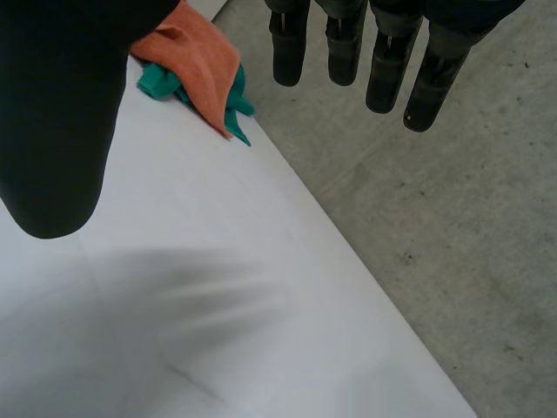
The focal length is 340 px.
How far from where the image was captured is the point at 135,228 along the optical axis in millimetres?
252

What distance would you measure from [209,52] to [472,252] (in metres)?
0.54

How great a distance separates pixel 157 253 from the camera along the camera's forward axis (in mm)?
251

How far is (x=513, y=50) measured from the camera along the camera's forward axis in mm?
574

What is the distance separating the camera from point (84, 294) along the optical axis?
0.19m

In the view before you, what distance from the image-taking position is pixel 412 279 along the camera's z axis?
621 millimetres

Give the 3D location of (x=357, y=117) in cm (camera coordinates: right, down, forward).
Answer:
(16.8, -18.1, 70.3)

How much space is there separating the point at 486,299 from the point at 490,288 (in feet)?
0.06

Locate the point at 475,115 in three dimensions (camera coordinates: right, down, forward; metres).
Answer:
(0.350, -0.159, 0.595)

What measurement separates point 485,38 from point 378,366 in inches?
22.76

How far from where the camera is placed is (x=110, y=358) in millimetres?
174

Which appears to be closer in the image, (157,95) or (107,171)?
(107,171)

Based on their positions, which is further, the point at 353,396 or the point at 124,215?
the point at 353,396

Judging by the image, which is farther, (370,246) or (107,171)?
(370,246)

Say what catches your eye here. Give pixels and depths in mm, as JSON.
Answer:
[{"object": "orange towel", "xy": [204, 61], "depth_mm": 518}]

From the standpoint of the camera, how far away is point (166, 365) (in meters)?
0.20

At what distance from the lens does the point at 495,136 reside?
0.58 metres

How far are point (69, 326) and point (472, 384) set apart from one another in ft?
2.05
